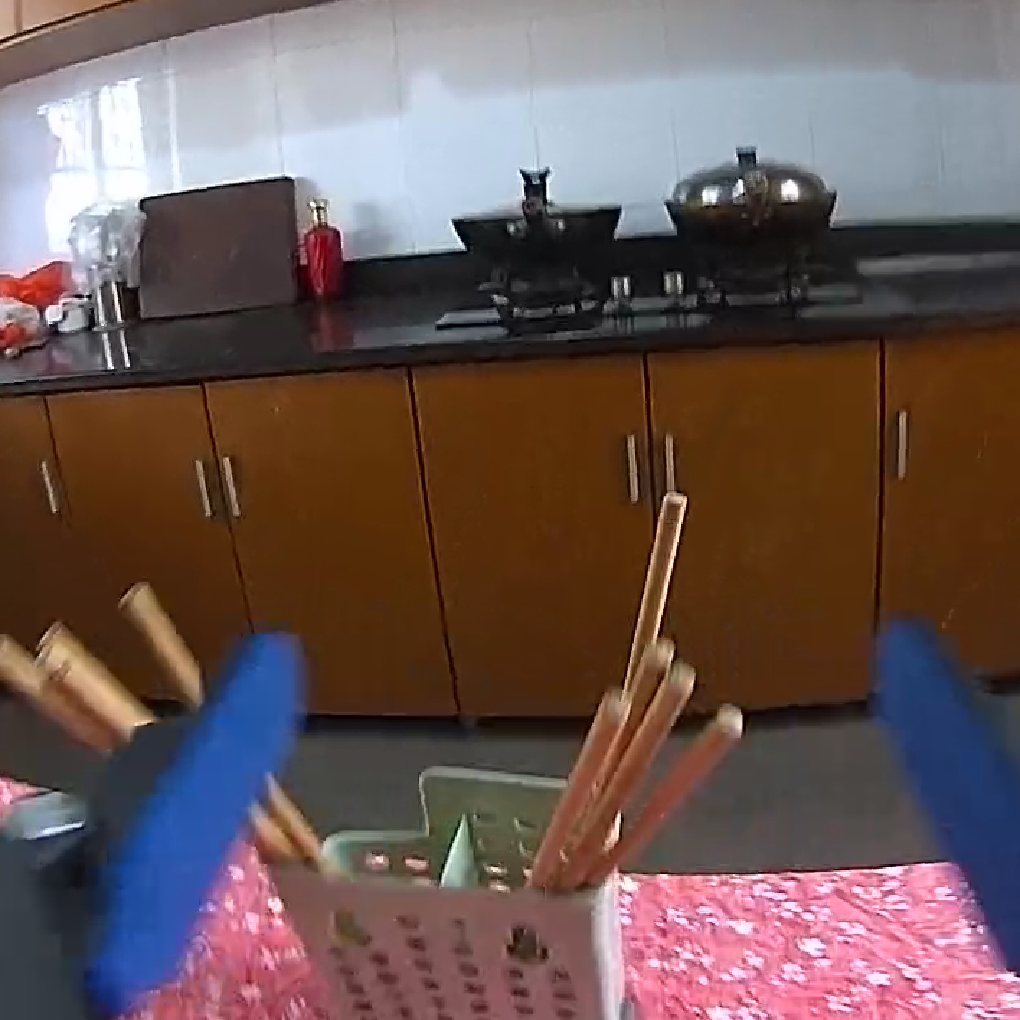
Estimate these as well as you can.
Question: Give the true size of the pot seen at (754, 202) along its longest axis. (Unit: centimeters) Format: JSON
Answer: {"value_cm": 29.2}

Question: Please tell me whether the grey perforated holder seen at (443, 963) or the pot seen at (754, 202) is farther from the camera. Format: JSON
Answer: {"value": "pot"}

Question: Tell me the distance between the pot seen at (754, 202) and the grey perforated holder seen at (443, 963). (Unit: centimeters) Format: JSON
Answer: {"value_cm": 137.8}

